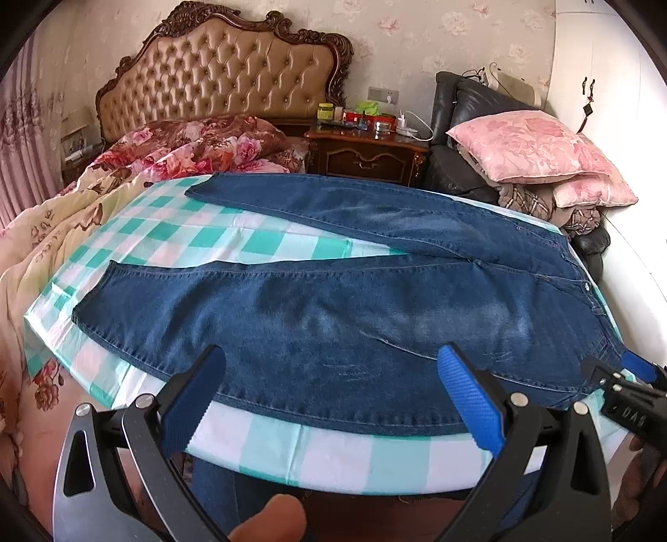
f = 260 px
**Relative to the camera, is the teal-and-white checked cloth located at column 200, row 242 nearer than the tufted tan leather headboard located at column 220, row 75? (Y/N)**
Y

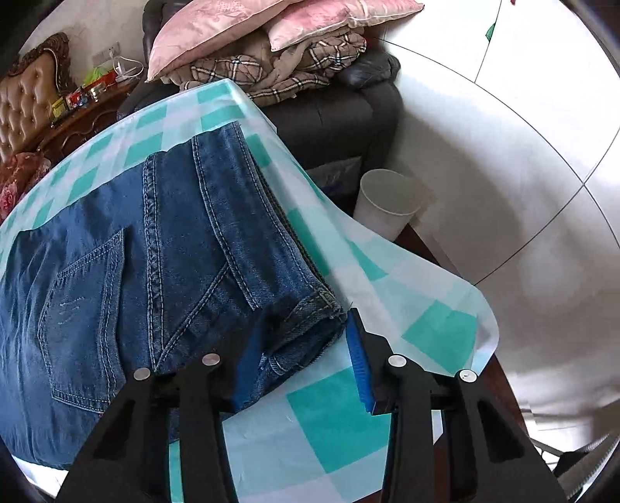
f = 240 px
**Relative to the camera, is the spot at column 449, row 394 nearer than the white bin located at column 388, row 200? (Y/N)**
Y

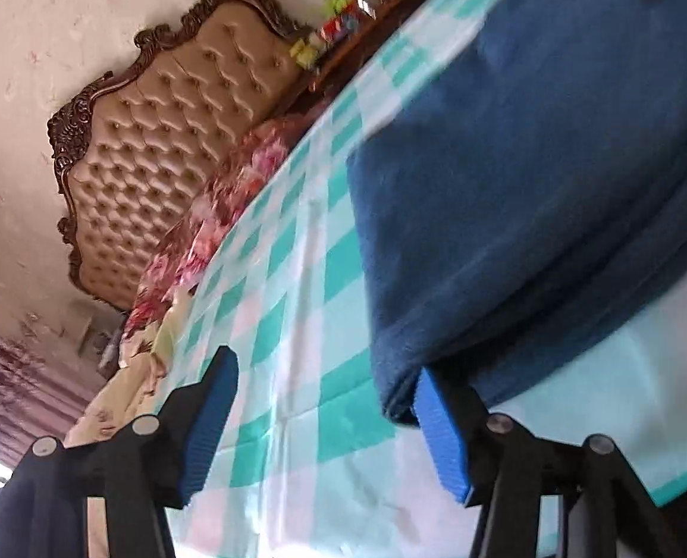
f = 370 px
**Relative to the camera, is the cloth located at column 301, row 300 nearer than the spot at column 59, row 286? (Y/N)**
Y

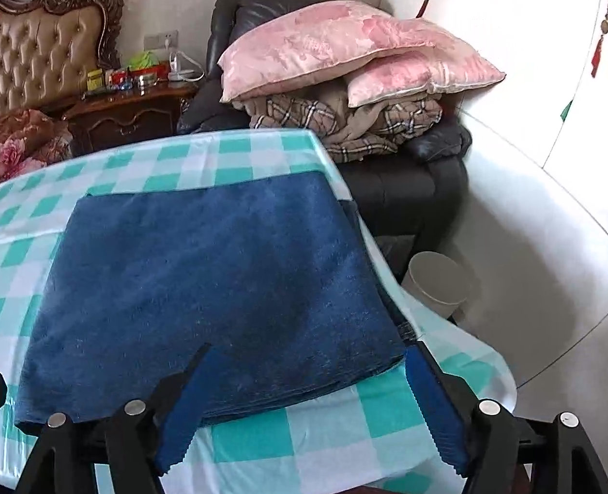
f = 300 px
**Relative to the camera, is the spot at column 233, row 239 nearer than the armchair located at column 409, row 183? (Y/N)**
Y

